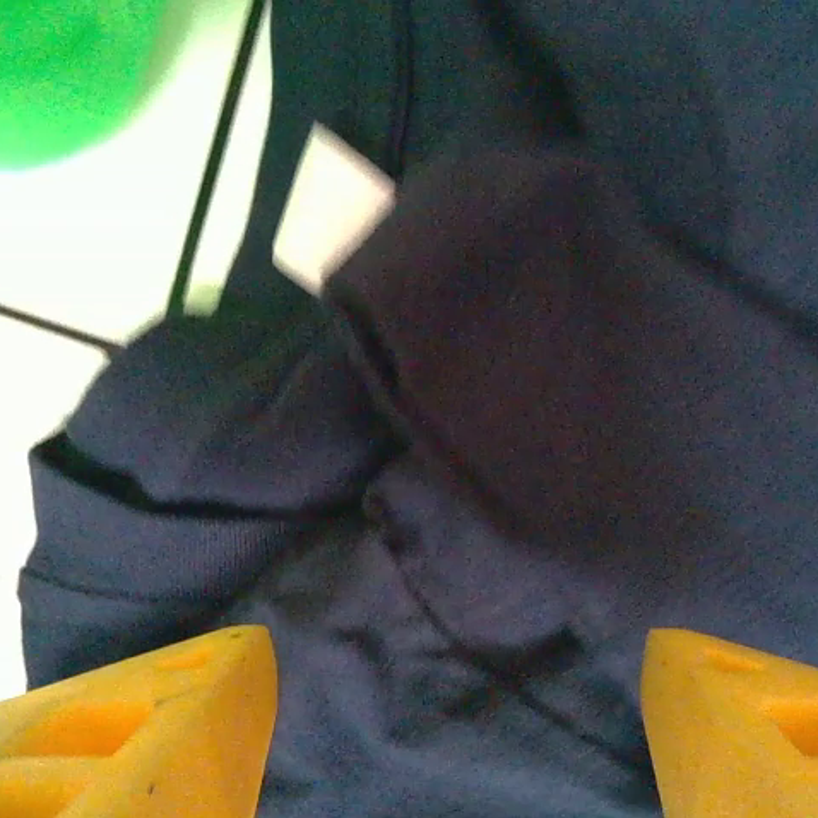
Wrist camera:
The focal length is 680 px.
Q: Seen in the photo, is the navy cloth at (649, 368) positioned left or right of the green basket at (11, 81)?
A: Right.
Q: Which vertical direction in the image is the navy cloth at (649, 368) from the green basket at (11, 81)? Answer up or down.
A: Down.
Q: Would going 2.7 centimetres forward take the gripper's fingertips beyond the navy cloth at (649, 368)? Write 1 for yes and 0 for no.
A: 0
